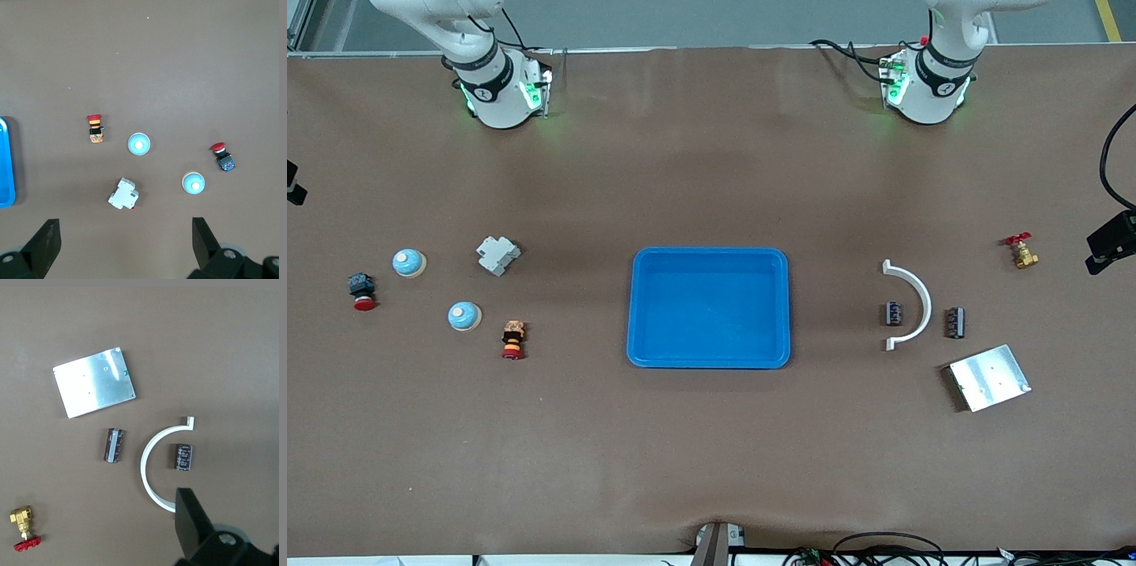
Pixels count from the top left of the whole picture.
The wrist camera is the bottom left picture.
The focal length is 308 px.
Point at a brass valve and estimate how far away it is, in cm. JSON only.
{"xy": [24, 525], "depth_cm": 58.5}
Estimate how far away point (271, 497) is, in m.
0.591
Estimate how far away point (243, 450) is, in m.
0.593
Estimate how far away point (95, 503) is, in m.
0.603
